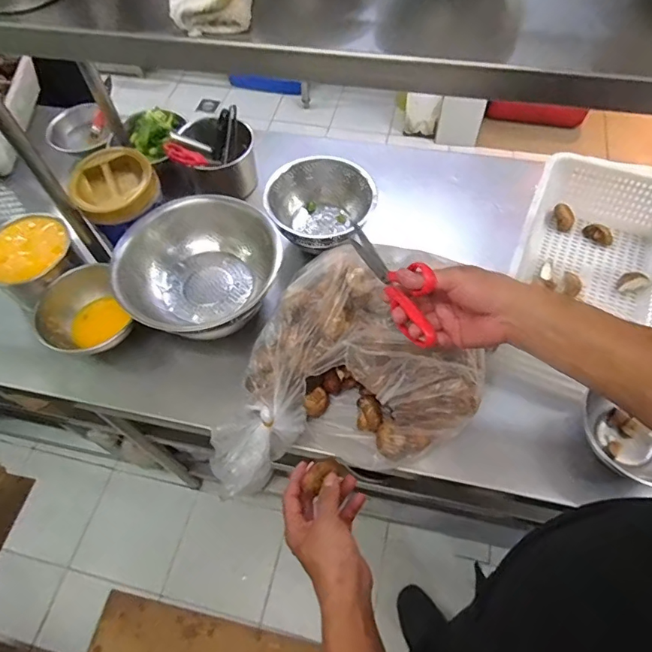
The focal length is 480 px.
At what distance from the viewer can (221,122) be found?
3.202ft

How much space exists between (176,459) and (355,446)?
0.876 meters

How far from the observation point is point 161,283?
2.619 ft

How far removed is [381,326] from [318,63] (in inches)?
13.71

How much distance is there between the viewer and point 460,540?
4.707 feet

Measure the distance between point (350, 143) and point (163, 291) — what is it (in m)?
0.540

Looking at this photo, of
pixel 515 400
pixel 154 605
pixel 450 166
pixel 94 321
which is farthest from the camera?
pixel 154 605

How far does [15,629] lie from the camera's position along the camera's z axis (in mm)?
1457

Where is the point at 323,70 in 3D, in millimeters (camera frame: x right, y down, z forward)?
(-3, -247, 461)

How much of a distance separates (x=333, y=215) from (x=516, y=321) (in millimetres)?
520

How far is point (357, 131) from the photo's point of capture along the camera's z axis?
104.7cm

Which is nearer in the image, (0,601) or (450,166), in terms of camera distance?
(450,166)

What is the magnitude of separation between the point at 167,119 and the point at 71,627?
1.470 m

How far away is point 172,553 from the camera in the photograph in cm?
151.3

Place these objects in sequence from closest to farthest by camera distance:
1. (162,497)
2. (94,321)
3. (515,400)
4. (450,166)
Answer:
(515,400), (94,321), (450,166), (162,497)

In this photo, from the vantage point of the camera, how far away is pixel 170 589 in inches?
57.37

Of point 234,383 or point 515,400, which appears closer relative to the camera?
point 515,400

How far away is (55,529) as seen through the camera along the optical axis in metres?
1.596

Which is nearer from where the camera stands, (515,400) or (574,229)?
(515,400)

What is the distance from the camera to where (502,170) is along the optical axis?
39.75 inches

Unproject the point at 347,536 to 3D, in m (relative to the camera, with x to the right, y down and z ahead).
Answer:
(0.024, 0.236, 0.534)

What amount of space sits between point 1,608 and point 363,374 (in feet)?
5.245

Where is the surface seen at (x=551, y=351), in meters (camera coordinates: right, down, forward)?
(0.230, 0.026, 0.486)
